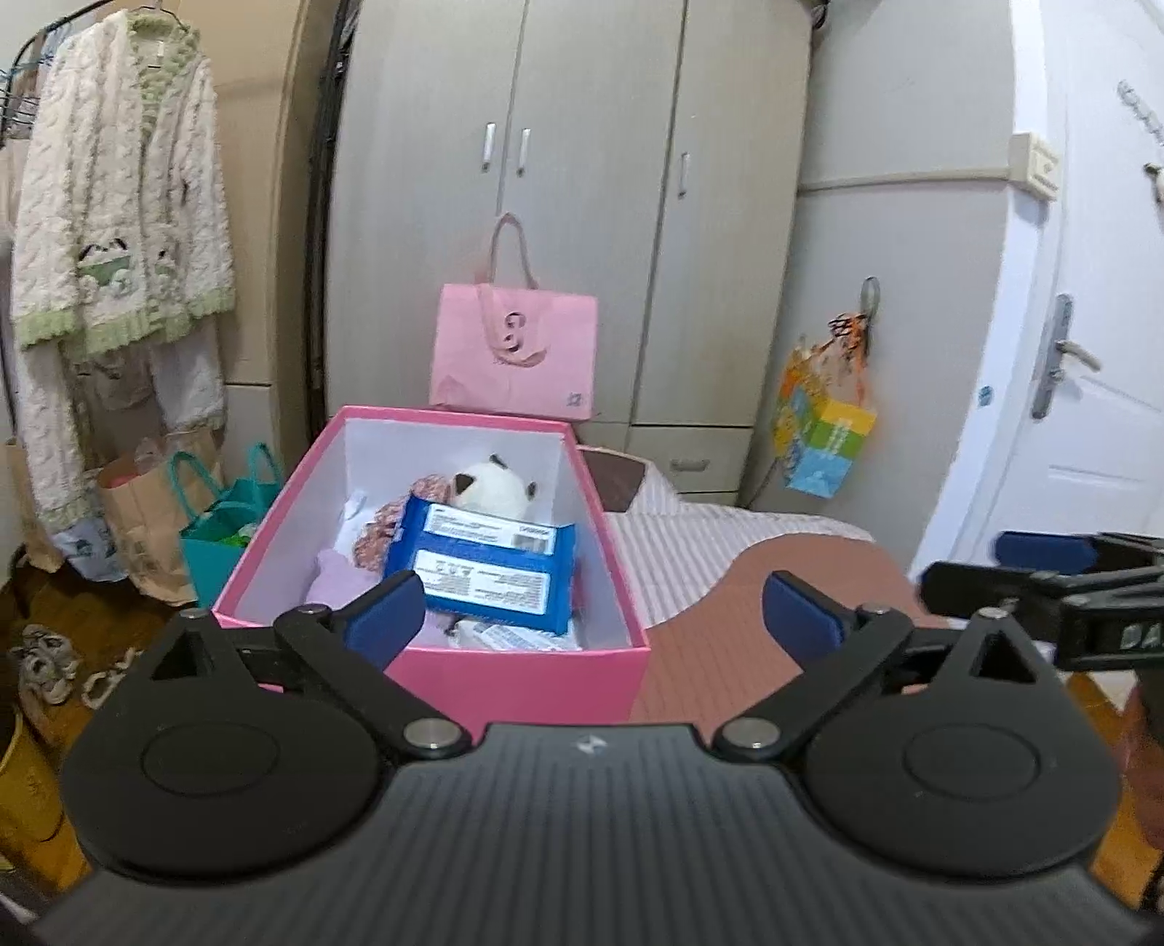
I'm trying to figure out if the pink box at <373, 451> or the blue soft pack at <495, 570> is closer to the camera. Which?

the blue soft pack

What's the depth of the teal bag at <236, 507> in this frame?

roughly 948mm

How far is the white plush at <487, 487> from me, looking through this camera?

roughly 441mm

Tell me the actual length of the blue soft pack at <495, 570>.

roughly 125mm

